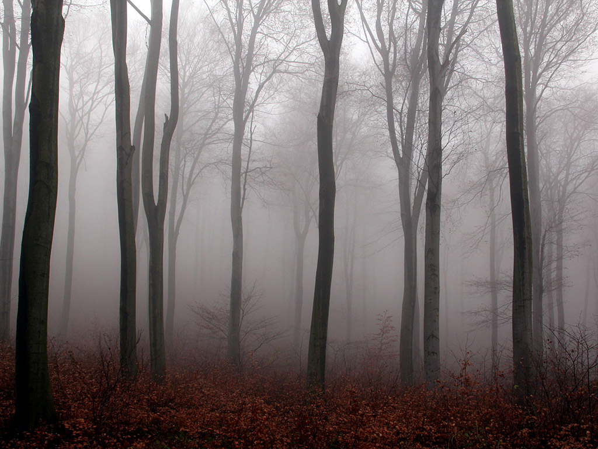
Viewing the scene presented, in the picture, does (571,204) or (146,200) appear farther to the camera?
(571,204)

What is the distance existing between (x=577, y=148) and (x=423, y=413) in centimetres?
1619

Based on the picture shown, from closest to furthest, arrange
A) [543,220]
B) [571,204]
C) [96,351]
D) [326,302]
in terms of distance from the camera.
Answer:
[326,302] < [96,351] < [543,220] < [571,204]

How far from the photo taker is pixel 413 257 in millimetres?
10195

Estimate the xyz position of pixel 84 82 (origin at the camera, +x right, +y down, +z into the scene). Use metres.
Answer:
(-9.51, -6.30, 16.42)

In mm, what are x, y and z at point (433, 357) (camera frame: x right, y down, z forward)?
(2514, 2492, 6949)

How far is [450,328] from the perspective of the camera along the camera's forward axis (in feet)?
80.9

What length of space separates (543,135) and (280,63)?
9.14 m

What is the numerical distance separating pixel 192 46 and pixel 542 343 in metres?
16.2

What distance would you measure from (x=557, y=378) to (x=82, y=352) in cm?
967

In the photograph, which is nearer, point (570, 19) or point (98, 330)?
point (570, 19)

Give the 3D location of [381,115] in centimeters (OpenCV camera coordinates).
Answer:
(277, -365, 1241)

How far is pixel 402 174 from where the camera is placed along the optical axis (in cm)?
1020

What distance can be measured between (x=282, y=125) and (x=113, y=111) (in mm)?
8603

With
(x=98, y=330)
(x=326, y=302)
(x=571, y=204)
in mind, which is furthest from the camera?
(x=571, y=204)

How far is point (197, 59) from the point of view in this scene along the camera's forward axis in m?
15.2

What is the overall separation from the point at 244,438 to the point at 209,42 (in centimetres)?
1514

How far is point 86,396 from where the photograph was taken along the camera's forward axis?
4.72 meters

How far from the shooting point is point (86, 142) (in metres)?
15.7

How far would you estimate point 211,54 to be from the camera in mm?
14977

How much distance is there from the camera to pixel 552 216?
1398 cm

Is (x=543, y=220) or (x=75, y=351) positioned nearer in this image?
(x=75, y=351)

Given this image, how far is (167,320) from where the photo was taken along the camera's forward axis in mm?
12758
